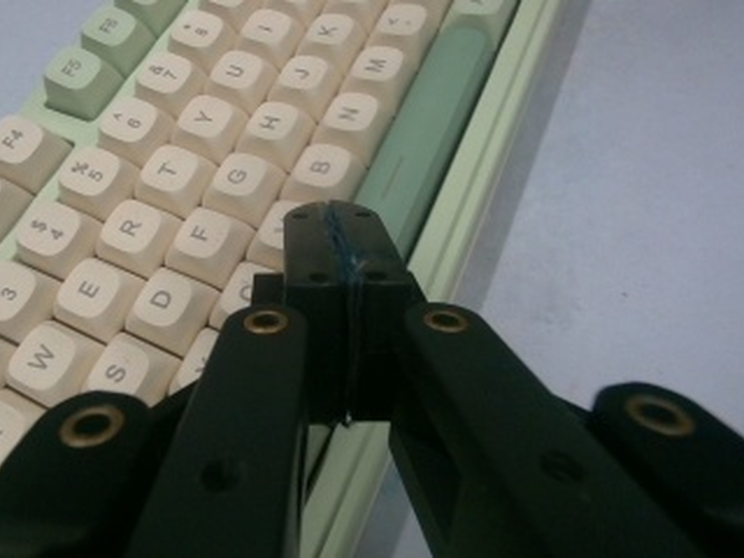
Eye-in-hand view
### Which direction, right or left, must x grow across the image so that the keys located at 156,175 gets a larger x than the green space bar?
left

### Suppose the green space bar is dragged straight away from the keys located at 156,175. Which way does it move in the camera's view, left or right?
right

